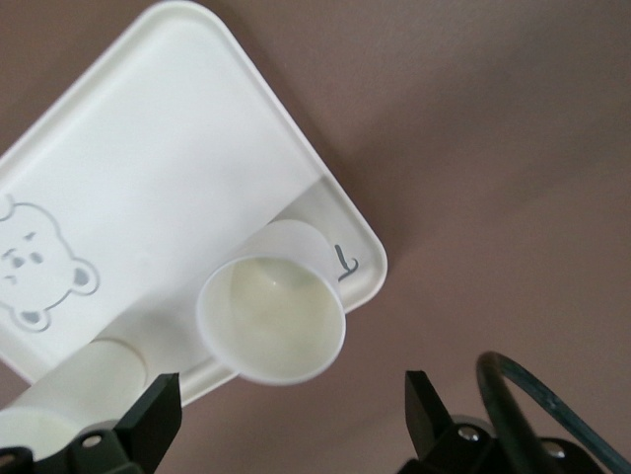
Operator: Tell the distance of the fingers tips to the cup located at (270,311).
Robot: 9.8 cm
Operator: Estimate the sideways and vertical offset of the tray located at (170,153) from the gripper's line of sight.
Robot: Left: 8.3 cm, up: 10.4 cm
Operator: Tell me whether the jaws would still fall short of the tray once pushed 20 cm along their axis. Yes or no?
Robot: No
